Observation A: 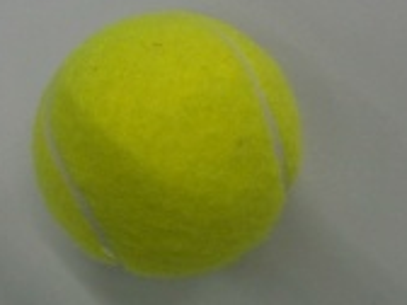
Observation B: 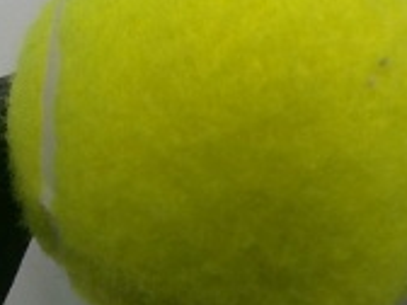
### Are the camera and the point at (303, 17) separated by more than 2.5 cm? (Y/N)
Y.

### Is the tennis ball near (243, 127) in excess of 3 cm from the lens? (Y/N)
Y.

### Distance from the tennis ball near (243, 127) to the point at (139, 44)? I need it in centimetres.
1.5 cm.

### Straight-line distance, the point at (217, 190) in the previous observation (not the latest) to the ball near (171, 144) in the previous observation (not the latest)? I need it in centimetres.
1.4 cm.

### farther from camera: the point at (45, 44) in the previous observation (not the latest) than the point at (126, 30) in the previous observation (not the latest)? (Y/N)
Y.

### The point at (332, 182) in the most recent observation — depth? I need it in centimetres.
6.1 cm.

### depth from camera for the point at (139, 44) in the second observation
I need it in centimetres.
6.1 cm.

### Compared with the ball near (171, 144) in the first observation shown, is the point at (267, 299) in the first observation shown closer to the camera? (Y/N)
N.

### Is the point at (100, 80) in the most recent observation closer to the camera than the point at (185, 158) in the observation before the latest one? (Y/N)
Y.

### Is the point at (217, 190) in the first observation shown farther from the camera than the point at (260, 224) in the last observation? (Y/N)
Y.

